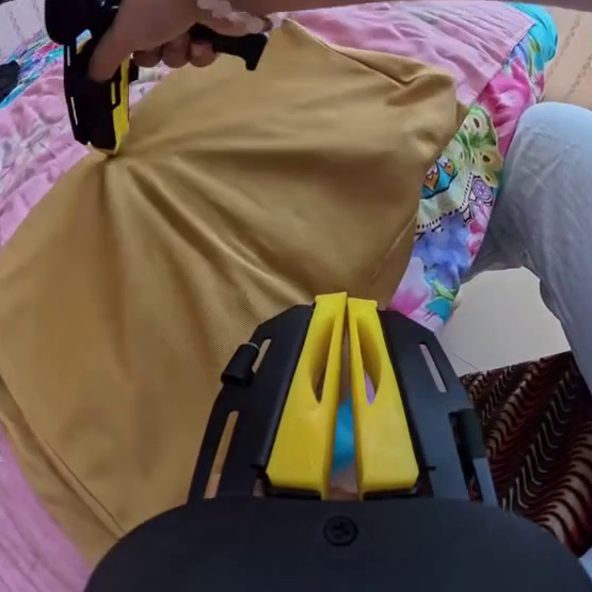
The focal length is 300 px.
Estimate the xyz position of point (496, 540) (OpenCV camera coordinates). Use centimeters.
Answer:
(3.5, 4.7, 3.6)

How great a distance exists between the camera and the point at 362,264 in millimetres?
180

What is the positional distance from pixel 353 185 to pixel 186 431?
0.183 metres

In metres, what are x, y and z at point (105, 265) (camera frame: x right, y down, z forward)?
(-0.131, -0.020, 0.185)

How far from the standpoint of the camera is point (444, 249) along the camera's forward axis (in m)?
0.223

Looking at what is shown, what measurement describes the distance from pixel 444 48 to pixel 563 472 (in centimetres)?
45.8

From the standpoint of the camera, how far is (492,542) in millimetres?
36

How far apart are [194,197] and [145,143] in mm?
94

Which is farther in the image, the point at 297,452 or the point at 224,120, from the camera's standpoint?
the point at 224,120

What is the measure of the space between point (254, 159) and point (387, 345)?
0.165m

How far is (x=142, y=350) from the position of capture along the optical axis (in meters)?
0.165

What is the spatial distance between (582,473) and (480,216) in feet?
0.819

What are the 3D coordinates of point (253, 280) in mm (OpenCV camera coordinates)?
(-25, -9, 174)

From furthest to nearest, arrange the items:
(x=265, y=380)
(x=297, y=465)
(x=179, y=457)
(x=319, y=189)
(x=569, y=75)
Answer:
(x=569, y=75) > (x=319, y=189) > (x=179, y=457) > (x=265, y=380) > (x=297, y=465)

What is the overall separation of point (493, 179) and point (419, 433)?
0.294 metres

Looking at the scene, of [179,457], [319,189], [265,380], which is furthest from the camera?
[319,189]

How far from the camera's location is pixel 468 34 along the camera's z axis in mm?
275

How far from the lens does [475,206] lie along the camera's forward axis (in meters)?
0.232

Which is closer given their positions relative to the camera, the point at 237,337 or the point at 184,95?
the point at 237,337

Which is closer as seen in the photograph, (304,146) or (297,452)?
(297,452)

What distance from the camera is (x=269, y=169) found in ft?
0.642

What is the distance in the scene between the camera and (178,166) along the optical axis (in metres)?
0.207

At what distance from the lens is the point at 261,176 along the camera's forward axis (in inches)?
7.64
